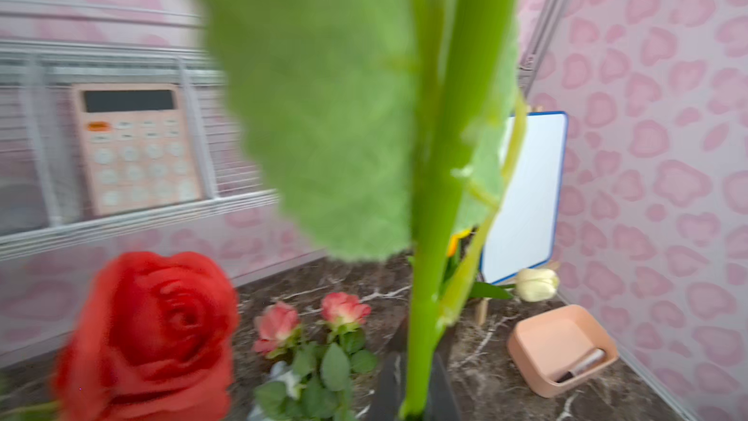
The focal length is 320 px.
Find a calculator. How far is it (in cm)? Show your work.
Position in the image: (132, 145)
Edges: (125, 84), (149, 207)
Span in the image = √((149 - 125)² + (207 - 84)²) = 125 px
Real span ≈ 11.8 cm
Depth = focal length · real span / span in the image = 320 · 11.8 / 125 = 30.2 cm
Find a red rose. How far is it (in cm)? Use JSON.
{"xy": [147, 347], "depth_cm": 13.3}
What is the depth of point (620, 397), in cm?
59.5
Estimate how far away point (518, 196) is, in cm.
59.5
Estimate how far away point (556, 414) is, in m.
0.54
